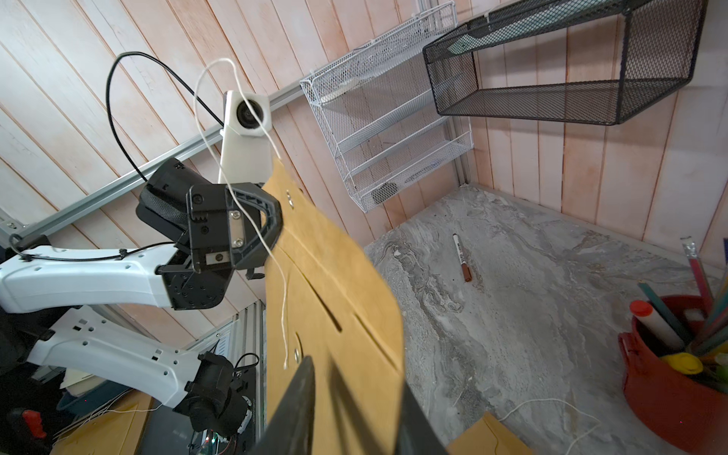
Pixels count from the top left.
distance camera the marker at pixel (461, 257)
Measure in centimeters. Maybe 56.3 cm.
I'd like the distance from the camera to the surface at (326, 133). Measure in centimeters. Maybe 62.4 cm.
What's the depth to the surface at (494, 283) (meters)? 0.488 m.
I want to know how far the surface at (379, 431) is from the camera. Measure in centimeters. It's roughly 6.3 cm from the lens.
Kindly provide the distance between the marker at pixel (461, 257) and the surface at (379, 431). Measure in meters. That's roughly 0.555 m.
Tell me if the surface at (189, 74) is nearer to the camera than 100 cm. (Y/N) Y.
